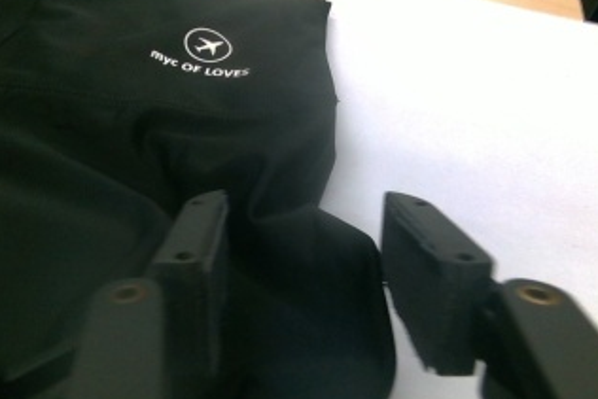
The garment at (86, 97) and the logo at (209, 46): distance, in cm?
~6.0 cm
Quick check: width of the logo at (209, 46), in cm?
~2.1 cm
